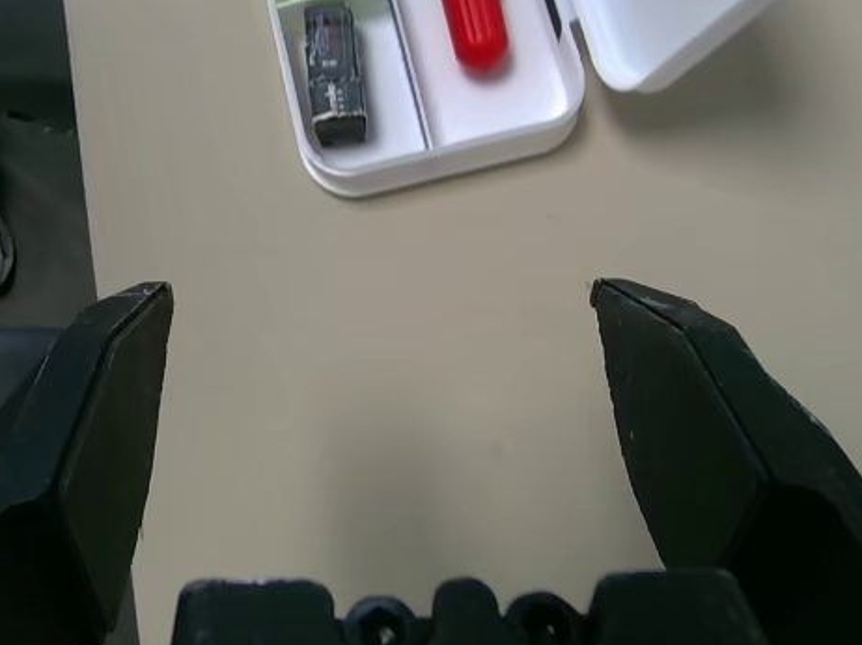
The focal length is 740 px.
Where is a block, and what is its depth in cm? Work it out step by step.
Position in the image: (331, 62)
Opposite edges: (325, 3), (343, 143)
Apparent span = sqrt((343 - 325)**2 + (143 - 3)**2) = 141 px
True span ~ 4.6 cm
Depth = focal length * true span / apparent span = 740 * 4.6 / 141 = 24.1 cm
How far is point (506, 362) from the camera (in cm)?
21.0
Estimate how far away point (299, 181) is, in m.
0.232
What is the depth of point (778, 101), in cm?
21.7
